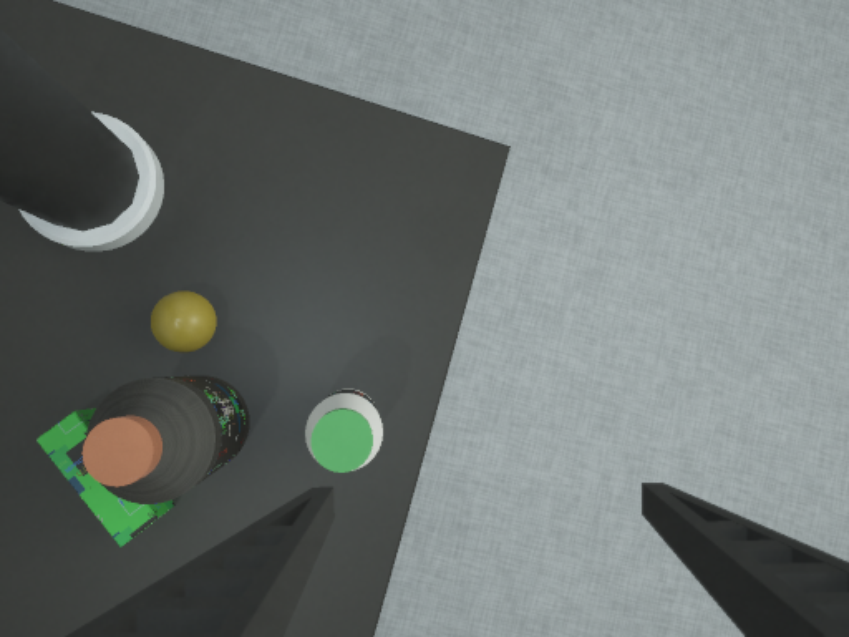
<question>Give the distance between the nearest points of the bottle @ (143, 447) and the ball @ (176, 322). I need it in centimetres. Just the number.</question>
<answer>1.5</answer>
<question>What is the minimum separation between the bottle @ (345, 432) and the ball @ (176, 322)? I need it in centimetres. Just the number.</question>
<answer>8.3</answer>
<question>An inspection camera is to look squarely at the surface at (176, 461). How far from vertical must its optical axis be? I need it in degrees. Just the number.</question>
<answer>56</answer>
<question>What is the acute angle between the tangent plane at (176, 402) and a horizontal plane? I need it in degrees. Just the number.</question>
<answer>56</answer>
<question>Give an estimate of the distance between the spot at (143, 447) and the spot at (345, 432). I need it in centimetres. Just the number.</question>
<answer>9.0</answer>
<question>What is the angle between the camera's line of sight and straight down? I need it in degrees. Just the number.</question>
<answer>7</answer>
